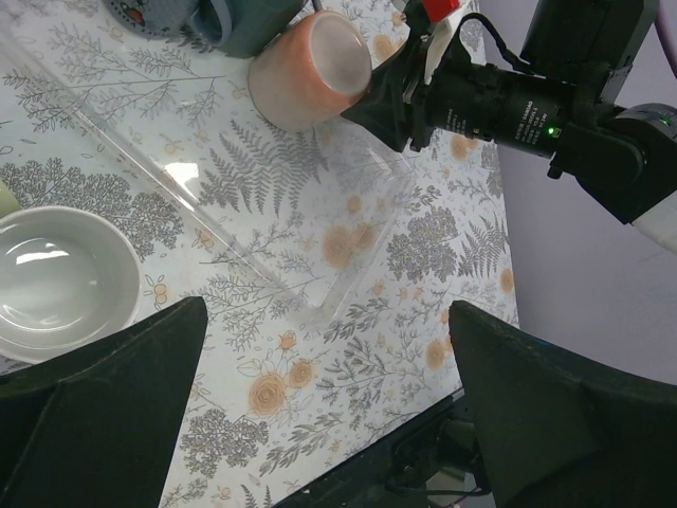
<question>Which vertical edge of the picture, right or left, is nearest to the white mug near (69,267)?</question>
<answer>left</answer>
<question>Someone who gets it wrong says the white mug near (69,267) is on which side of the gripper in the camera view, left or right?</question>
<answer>right</answer>
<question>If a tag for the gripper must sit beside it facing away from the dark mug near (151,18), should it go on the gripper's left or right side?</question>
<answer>right</answer>
